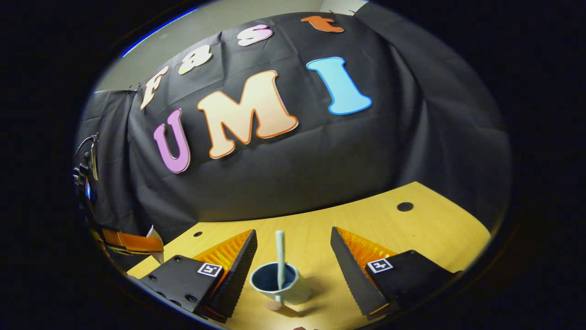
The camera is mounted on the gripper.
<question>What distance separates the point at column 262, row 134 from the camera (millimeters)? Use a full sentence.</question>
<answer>In camera coordinates, the point at column 262, row 134 has a depth of 516 mm.</answer>
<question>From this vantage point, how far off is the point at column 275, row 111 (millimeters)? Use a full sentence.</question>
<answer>The point at column 275, row 111 has a depth from the camera of 495 mm.</answer>
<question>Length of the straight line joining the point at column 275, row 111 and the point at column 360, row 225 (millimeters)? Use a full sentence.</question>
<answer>Measured in 3D, the distance from the point at column 275, row 111 to the point at column 360, row 225 is 507 mm.</answer>
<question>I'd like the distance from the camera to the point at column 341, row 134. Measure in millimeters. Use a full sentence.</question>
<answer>The camera sees the point at column 341, row 134 at a depth of 486 mm.</answer>
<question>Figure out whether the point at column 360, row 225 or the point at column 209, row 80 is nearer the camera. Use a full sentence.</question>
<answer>Of the point at column 209, row 80 and the point at column 360, row 225, the shallower in depth is the point at column 360, row 225.</answer>
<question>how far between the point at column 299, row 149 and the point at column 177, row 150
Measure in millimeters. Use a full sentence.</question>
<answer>The distance separating the point at column 299, row 149 and the point at column 177, row 150 is roughly 534 mm.</answer>
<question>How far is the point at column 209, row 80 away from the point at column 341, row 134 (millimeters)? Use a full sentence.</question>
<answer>The segment joining the point at column 209, row 80 and the point at column 341, row 134 has a length of 624 mm.</answer>
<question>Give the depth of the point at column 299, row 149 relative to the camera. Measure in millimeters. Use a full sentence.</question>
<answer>The estimated depth of the point at column 299, row 149 from the camera is 514 mm.</answer>
